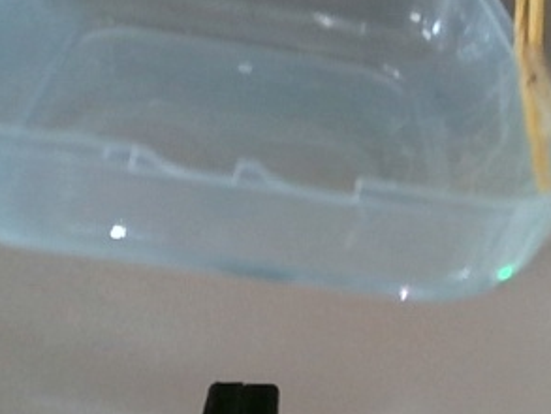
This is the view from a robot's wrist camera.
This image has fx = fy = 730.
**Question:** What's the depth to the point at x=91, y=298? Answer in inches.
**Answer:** 13 in

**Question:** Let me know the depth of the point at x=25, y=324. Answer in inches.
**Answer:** 14 in

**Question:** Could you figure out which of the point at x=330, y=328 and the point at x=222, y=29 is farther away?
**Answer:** The point at x=330, y=328

